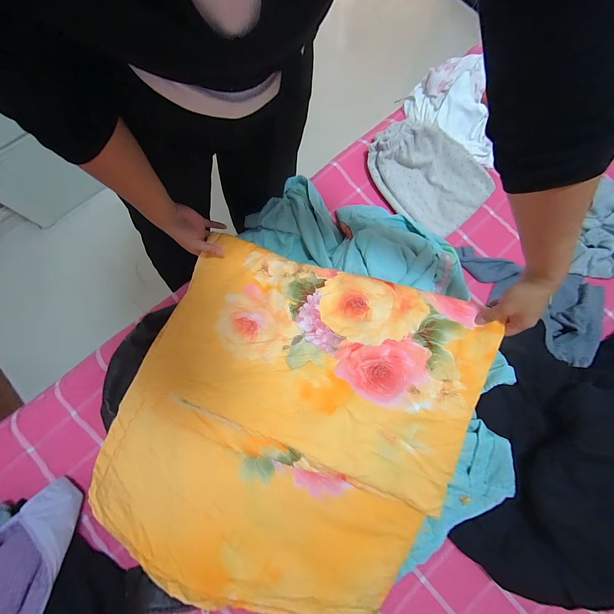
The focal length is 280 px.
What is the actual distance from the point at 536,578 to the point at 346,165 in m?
0.957

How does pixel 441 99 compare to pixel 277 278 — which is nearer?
pixel 277 278

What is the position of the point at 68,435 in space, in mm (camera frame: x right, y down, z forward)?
(-502, 271, 592)

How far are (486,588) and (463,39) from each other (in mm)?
2525

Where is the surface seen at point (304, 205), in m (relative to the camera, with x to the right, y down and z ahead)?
(-0.007, -0.245, 0.681)

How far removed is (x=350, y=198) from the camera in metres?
0.745

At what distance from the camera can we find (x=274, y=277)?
58.2 cm

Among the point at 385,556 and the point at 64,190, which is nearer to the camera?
the point at 385,556

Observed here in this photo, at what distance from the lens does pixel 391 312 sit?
0.521 metres

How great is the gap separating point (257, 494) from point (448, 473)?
0.318 m

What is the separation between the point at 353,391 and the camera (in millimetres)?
493

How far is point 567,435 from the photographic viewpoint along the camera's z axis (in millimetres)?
499

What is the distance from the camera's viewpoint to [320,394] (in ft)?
1.612

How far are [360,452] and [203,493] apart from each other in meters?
0.267

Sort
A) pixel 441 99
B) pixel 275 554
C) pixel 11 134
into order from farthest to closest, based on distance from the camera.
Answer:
pixel 11 134, pixel 441 99, pixel 275 554

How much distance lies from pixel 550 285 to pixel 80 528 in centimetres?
90.9

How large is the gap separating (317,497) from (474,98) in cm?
99.5

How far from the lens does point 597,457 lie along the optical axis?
477 mm

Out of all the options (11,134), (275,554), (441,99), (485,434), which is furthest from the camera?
(11,134)

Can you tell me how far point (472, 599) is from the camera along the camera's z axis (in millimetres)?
546

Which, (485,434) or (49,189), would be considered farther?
(49,189)

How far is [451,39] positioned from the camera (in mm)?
1715

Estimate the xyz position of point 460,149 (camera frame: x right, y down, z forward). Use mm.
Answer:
(384, -394, 704)
